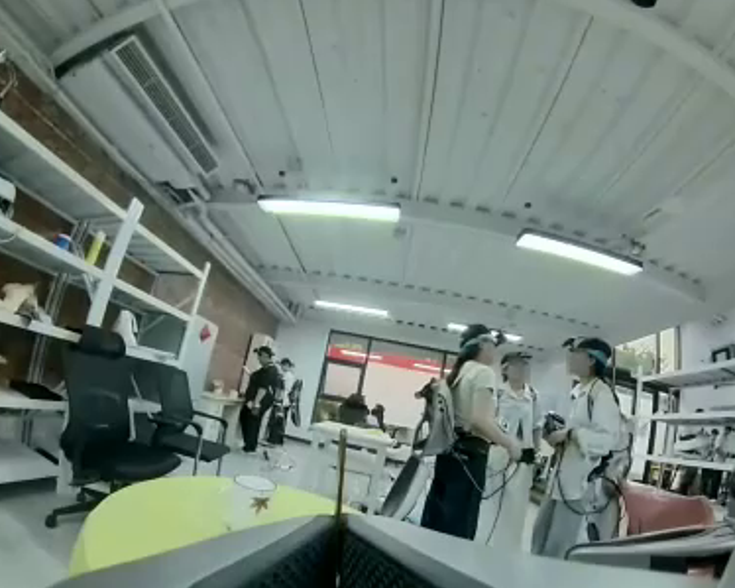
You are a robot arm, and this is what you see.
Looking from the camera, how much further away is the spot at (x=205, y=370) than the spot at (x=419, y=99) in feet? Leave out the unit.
2.9
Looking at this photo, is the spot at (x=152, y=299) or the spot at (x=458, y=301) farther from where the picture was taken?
spot at (x=458, y=301)
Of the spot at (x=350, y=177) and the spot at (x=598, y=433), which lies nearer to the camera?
spot at (x=598, y=433)
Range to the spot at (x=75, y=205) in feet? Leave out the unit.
5.2
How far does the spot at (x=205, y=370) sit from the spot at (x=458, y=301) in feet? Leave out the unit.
12.8
